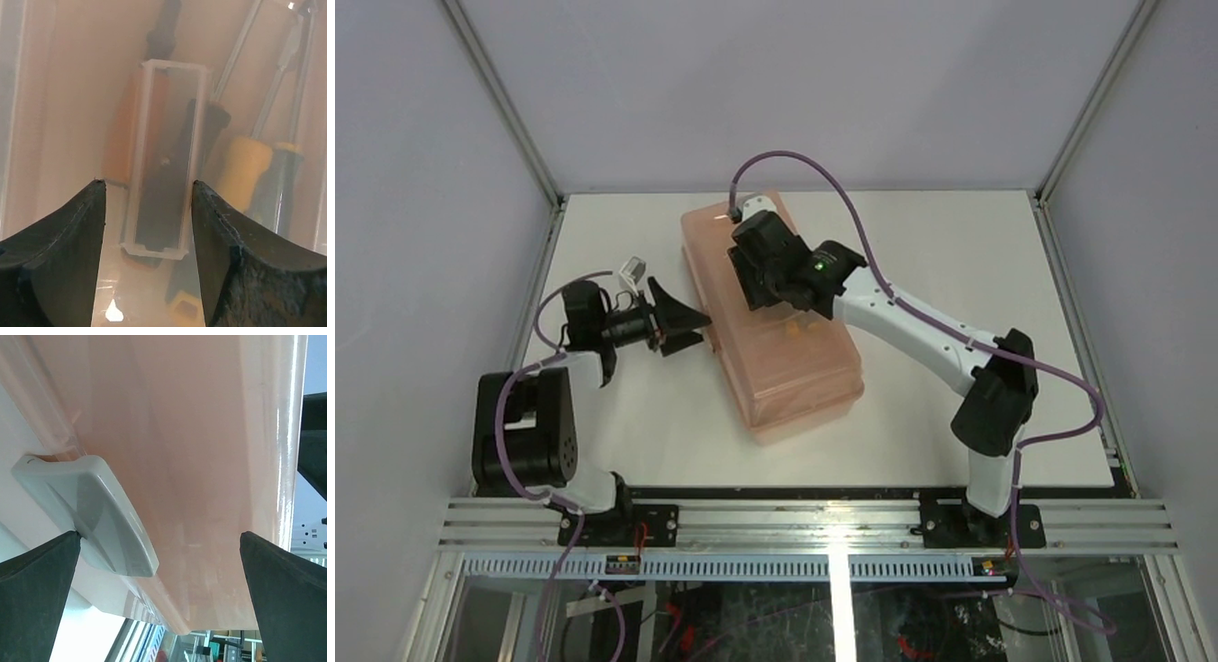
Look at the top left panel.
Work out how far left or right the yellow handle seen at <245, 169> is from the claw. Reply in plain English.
Seen from the wrist camera, the yellow handle seen at <245, 169> is offset from the fingertips by 5.3 centimetres to the right.
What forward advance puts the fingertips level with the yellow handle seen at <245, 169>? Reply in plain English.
Along the gripper's pointing direction, the yellow handle seen at <245, 169> lies ahead of the fingertips by 3.2 centimetres.
